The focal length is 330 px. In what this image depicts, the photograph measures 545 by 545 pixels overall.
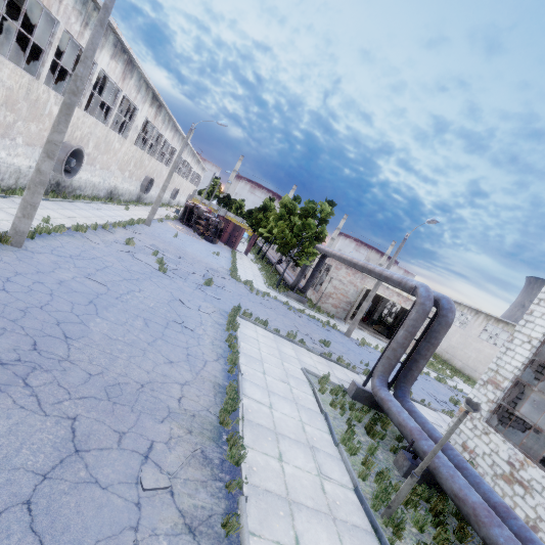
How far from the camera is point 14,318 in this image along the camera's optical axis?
22.8 feet

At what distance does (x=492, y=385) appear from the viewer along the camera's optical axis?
1329 cm

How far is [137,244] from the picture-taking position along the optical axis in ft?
62.4

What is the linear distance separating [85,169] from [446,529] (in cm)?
2565

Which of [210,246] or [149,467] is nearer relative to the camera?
[149,467]

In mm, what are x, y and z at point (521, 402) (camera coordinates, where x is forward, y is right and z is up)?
(14004, 10239, -5379)

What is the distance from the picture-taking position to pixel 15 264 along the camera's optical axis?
926 centimetres

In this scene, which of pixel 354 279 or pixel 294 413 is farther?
pixel 354 279

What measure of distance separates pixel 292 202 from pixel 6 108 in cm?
3220

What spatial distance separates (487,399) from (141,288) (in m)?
14.3

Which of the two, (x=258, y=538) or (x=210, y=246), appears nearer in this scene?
(x=258, y=538)

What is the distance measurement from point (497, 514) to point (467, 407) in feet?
12.3

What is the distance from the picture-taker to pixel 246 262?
37836mm

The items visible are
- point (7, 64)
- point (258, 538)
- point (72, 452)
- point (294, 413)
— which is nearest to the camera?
point (72, 452)

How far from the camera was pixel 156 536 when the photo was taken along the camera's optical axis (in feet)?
14.1

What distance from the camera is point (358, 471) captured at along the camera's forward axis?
8.33m

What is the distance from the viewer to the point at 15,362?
5.80 metres

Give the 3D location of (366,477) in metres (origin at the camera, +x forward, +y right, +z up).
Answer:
(8.14, 2.31, -5.09)

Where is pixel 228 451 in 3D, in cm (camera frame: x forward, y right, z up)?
(635, -89, -355)

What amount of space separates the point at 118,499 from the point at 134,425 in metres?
1.54

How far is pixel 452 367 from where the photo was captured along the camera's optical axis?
39458 millimetres

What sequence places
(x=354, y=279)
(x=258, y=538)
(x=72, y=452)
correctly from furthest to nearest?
1. (x=354, y=279)
2. (x=258, y=538)
3. (x=72, y=452)

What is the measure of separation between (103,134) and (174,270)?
12.2 metres
